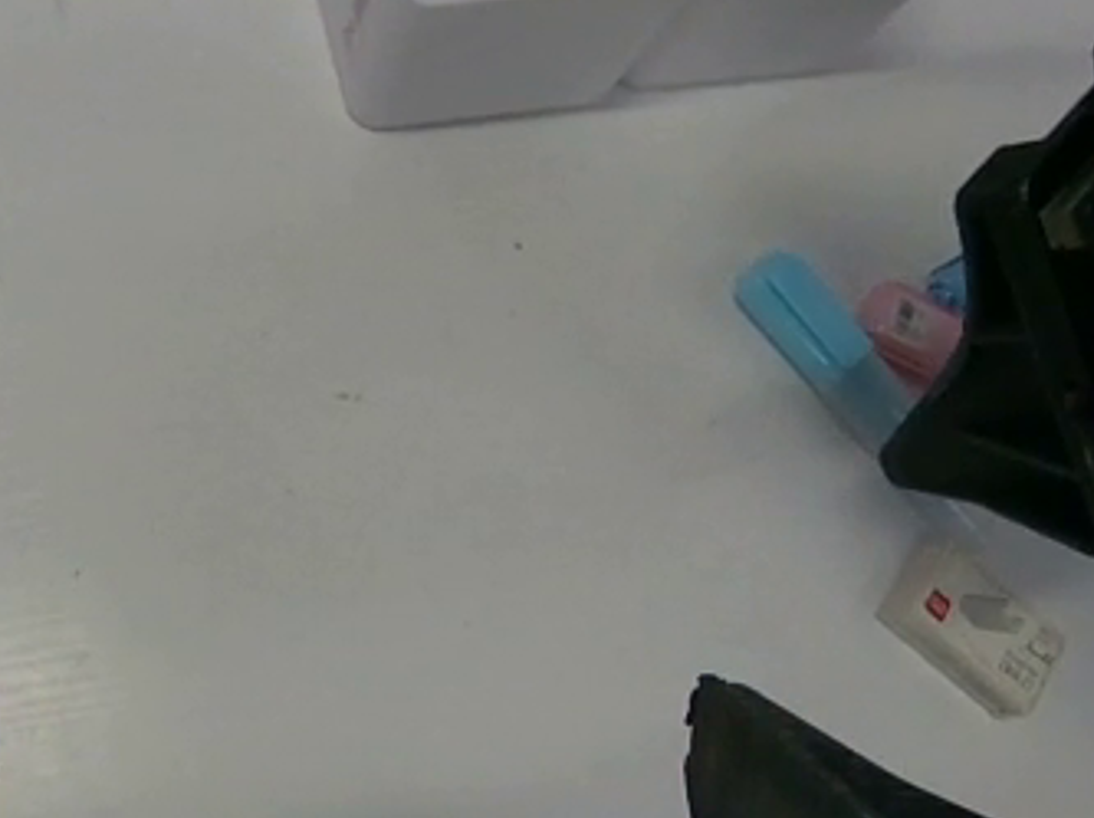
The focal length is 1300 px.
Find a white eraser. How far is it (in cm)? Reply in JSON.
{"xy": [947, 606], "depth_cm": 40.3}
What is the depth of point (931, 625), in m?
0.40
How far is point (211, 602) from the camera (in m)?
0.36
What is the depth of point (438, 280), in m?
0.40
